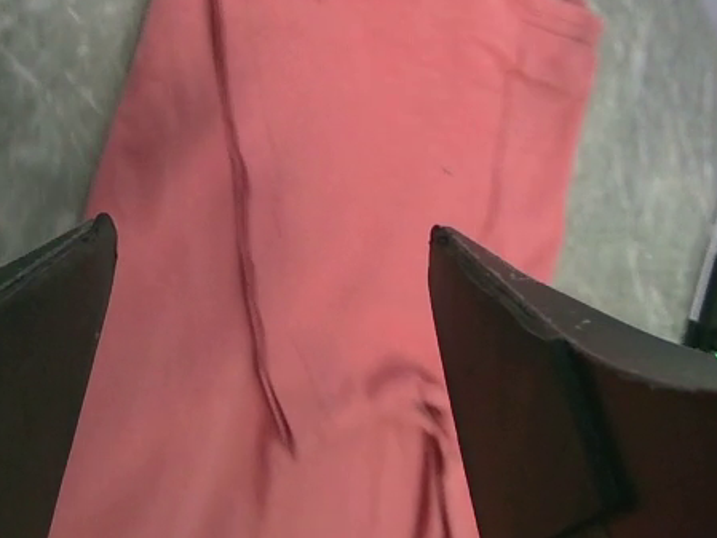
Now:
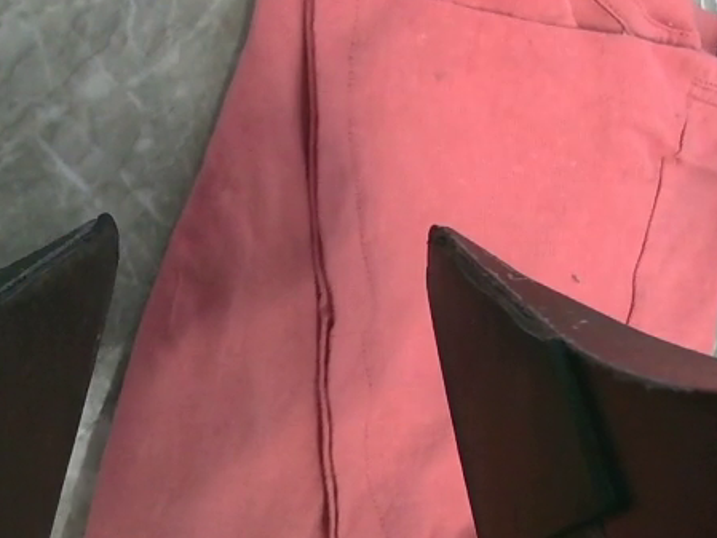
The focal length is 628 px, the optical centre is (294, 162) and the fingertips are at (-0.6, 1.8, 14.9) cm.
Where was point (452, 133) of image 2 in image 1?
[334, 46]
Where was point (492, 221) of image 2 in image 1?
[373, 120]
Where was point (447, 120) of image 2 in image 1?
[329, 35]
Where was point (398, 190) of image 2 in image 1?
[294, 91]
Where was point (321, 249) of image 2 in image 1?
[234, 132]
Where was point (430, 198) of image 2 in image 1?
[321, 99]
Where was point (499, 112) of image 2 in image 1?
[370, 31]
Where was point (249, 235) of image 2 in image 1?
[173, 116]
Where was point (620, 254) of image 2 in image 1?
[481, 152]
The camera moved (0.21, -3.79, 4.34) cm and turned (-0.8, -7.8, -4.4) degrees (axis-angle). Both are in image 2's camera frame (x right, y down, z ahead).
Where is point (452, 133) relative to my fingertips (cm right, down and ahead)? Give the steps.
Match in image 1: (334, 46)
Lens distortion: small
With the camera's turn undone = (334, 46) rotated by (0.8, 7.8, 4.4) degrees = (431, 41)
Shift in y = 41 - 133 = -92 px
Pixels from centre = 41 - 162 = -121 px
Depth = (focal length × move down - pixels from centre × move ahead) / shift = (628 × (-3.79) - (-121) × 4.34) / (-92) = (-2380.12 - (-525.14)) / (-92) = -1854.98 / (-92) = 20.2 cm
Right of the camera = (x - centre x) × depth / focal length = (452 - 294) × 20.2 / 628 = 5.1 cm
Down from the camera = (y - centre y) × depth / focal length = (133 - 162) × 20.2 / 628 = -0.9 cm
From the fingertips = (right, down, depth) - fingertips = (5.1, -0.9, 20.2) - (-0.6, 1.8, 14.9) = (5.7, -2.7, 5.3) cm
Between the fingers? no
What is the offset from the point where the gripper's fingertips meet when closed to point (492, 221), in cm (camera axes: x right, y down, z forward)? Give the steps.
Match in image 1: (373, 120)
Lens distortion: small
With the camera's turn undone = (373, 120) rotated by (0.8, 7.8, 4.4) degrees = (465, 120)
Shift in y = 120 - 221 = -101 px
Pixels from centre = 120 - 162 = -42 px
Depth = (focal length × move down - pixels from centre × move ahead) / shift = (628 × (-3.79) - (-42) × 4.34) / (-101) = (-2380.12 - (-182.28)) / (-101) = -2197.84 / (-101) = 21.8 cm
Right of the camera = (x - centre x) × depth / focal length = (492 - 294) × 21.8 / 628 = 6.9 cm
Down from the camera = (y - centre y) × depth / focal length = (221 - 162) × 21.8 / 628 = 2.0 cm
From the fingertips = (right, down, depth) - fingertips = (6.9, 2.0, 21.8) - (-0.6, 1.8, 14.9) = (7.5, 0.2, 6.9) cm
Between the fingers? no
